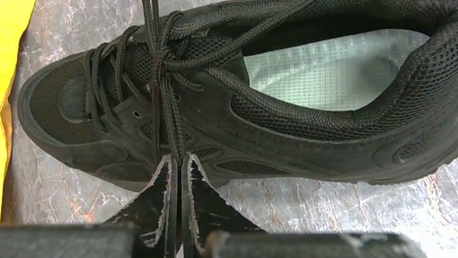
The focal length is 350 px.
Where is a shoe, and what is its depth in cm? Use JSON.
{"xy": [327, 84], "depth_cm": 18.7}
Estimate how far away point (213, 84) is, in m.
0.149
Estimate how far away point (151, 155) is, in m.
0.199
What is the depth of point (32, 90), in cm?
24.4
